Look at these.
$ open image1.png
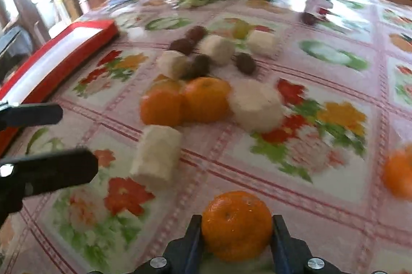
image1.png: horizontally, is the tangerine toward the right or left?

right

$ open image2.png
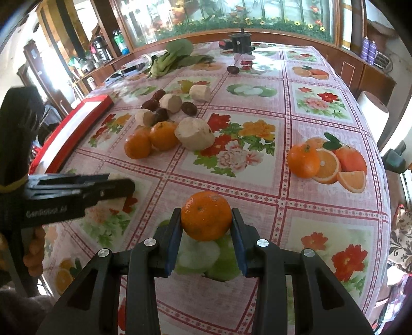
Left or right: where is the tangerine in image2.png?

right

